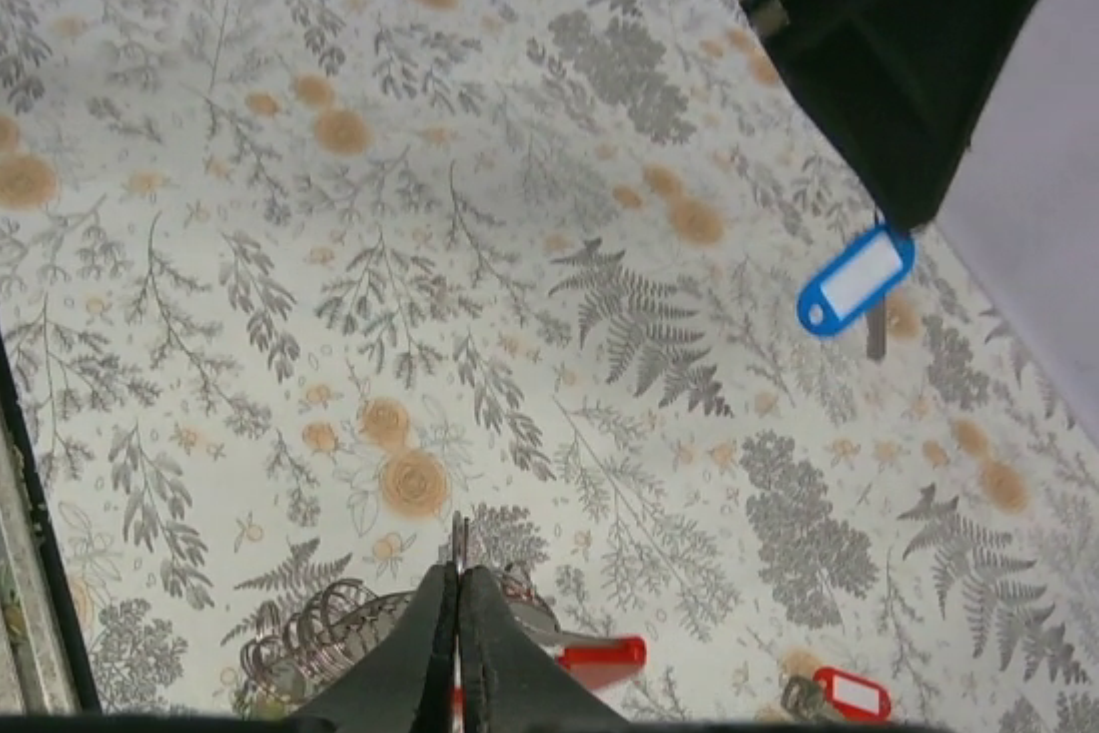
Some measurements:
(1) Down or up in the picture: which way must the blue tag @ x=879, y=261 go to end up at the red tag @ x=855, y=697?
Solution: Down
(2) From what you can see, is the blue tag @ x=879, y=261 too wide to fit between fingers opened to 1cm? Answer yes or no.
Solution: Yes
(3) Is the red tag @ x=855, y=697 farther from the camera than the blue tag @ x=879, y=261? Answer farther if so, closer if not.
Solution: Farther
